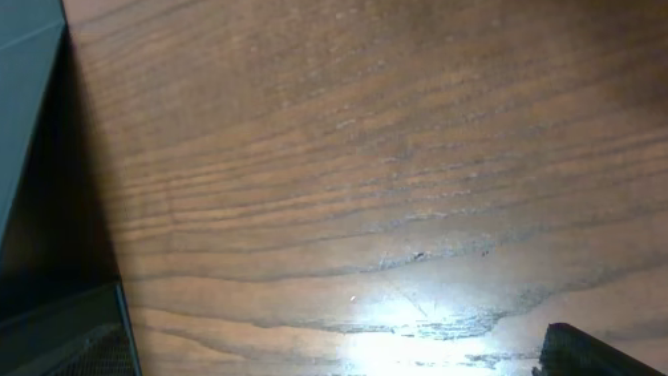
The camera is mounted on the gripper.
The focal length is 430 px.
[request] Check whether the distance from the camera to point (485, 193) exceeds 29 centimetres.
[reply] nope
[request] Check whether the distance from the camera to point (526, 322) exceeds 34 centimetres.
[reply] nope
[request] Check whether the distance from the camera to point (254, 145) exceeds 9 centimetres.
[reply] yep
